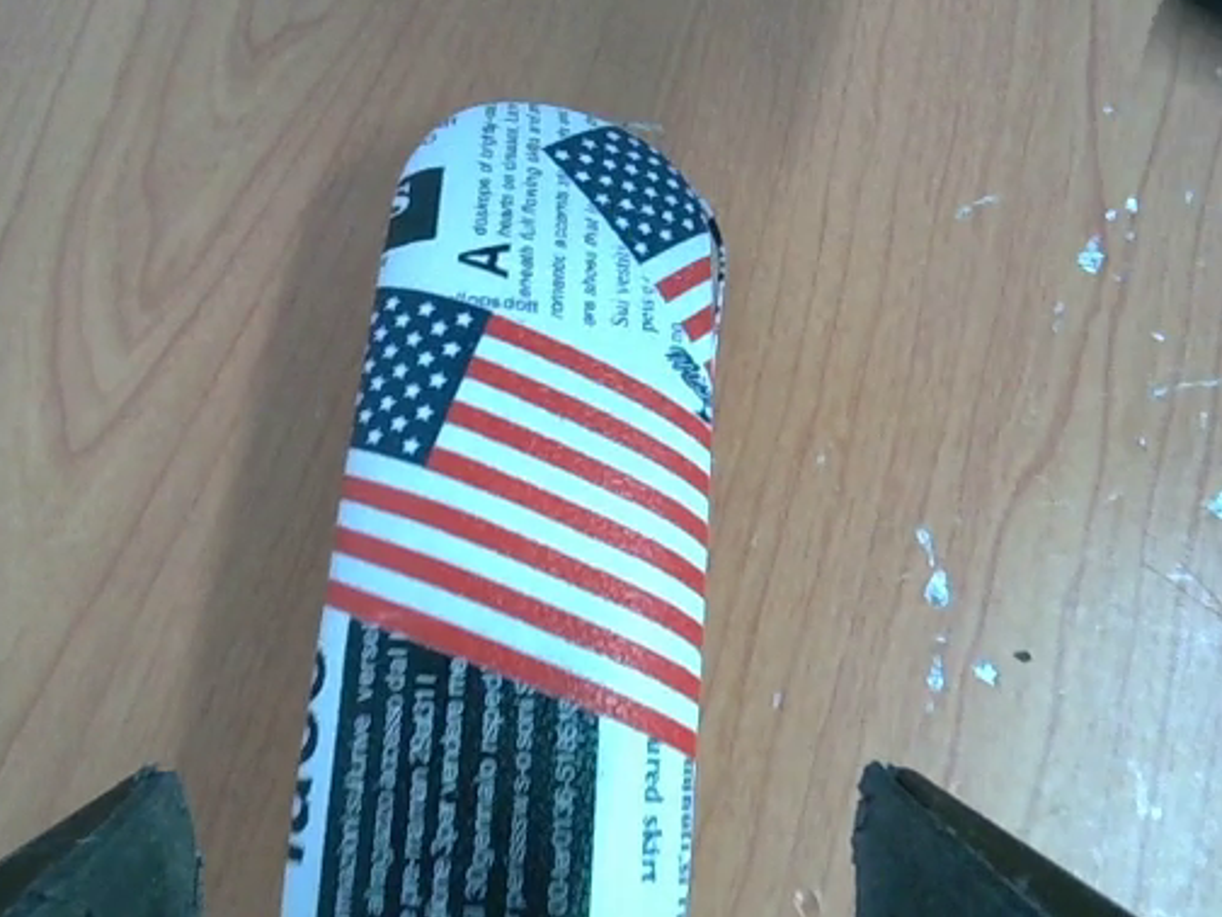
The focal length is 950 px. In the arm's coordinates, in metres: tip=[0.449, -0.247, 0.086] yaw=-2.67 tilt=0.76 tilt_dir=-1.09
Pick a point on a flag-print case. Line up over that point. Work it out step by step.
Flag-print case: at (493, 821)
Spot straight below the gripper: (524, 824)
Gap right in the image ≈ -0.004 m
Gap up in the image ≈ 0.000 m
Image right, in the arm's axes = (cos(yaw), sin(yaw)) = (cos(-2.67), sin(-2.67)) = (-0.891, -0.454)
Image up, in the arm's axes = (-sin(yaw), cos(yaw)) = (0.454, -0.891)
Move = gap right * image right + gap up * image up = -0.004 * (-0.891, -0.454) + 0.000 * (0.454, -0.891) = (0.004, 0.002) m
Target = tip + move = (0.449, -0.247) + (0.004, 0.002) = (0.453, -0.245) m
Length of the move = sqrt(0.004^2 + 0.002^2) = 0.004 m
Lined up to begin with (within 0.02 m)? 0.004 < 0.02, so yes
